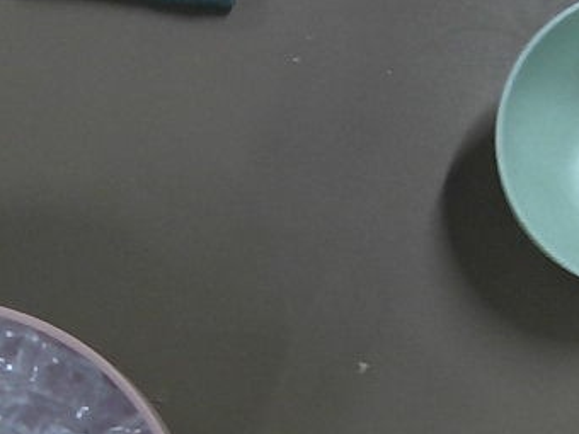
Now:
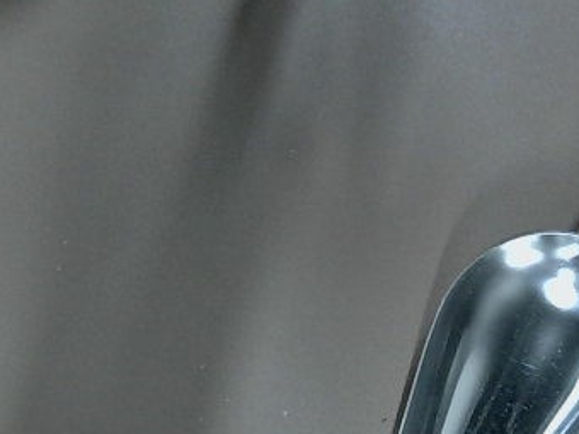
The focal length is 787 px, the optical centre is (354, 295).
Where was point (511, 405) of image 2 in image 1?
out of view
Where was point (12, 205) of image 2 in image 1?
out of view
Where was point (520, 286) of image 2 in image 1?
out of view
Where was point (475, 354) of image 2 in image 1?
out of view
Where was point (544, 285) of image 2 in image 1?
out of view
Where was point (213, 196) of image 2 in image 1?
out of view
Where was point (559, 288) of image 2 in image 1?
out of view
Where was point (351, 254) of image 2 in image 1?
out of view
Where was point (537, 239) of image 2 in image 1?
out of view
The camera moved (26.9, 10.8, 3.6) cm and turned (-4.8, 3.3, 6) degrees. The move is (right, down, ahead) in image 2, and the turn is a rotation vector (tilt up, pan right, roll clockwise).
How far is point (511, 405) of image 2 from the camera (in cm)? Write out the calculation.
Same point in image 1: out of view, so can't triangulate
Estimated depth ≈ 34.1 cm
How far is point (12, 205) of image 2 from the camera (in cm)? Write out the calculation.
Same point in image 1: out of view, so can't triangulate
Estimated depth ≈ 35.3 cm
